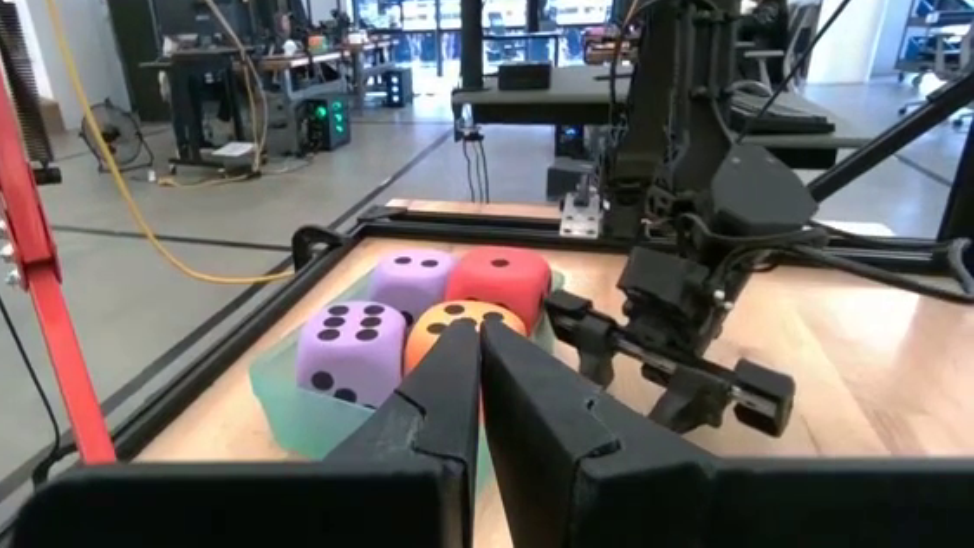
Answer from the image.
(1) Is the teal tray located at (312, 418) situated farther than 20 cm from the tips of the gripper's fingers, straight-line?
Solution: Yes.
(2) In the picture, does the path from the teal tray located at (312, 418) to the red die go down or up?
Solution: Up.
(3) Is the gripper located left or right of the dice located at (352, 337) in the camera view?
Solution: Right.
(4) The gripper should back off from the red die; which way should it move sideways?
Solution: Left.
(5) With a forward move of 80 cm, do the fingertips end up short of where they'd be level with the red die?
Solution: No.
